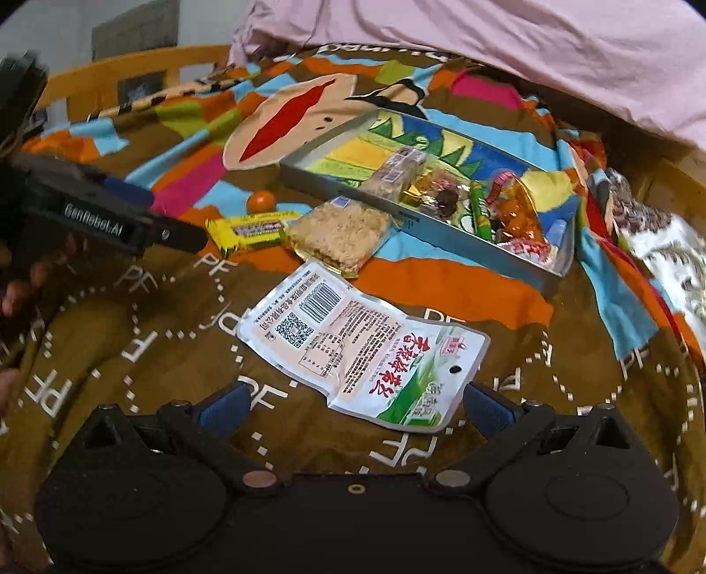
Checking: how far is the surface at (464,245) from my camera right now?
306 mm
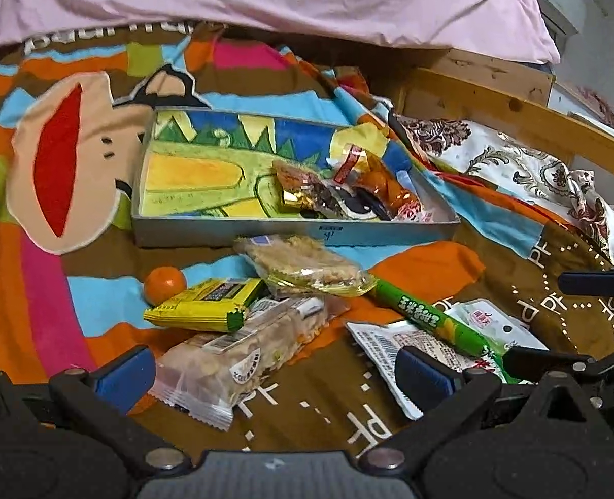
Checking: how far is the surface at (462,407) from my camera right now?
76 mm
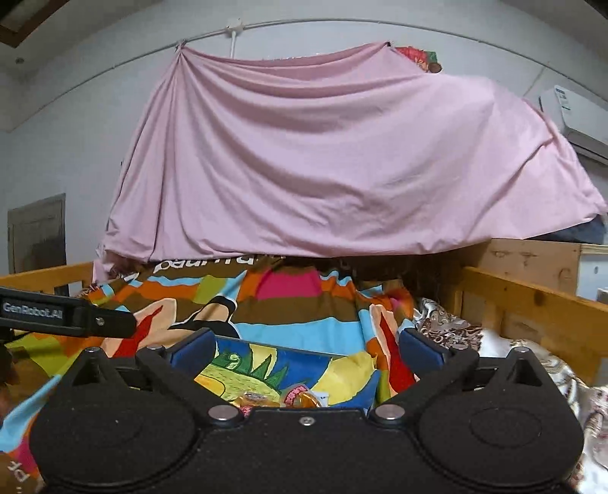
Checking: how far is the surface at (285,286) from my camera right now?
630 mm
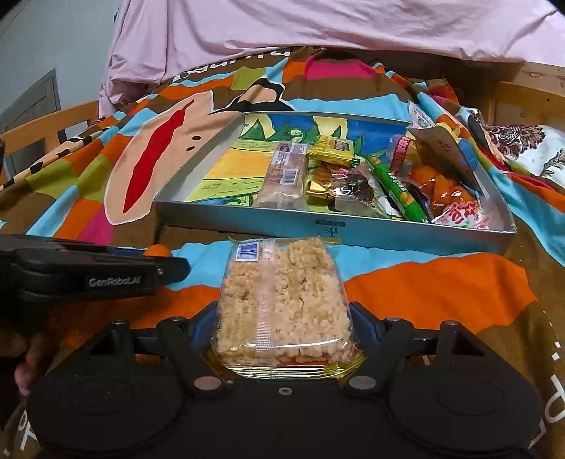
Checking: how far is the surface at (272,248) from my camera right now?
167 mm
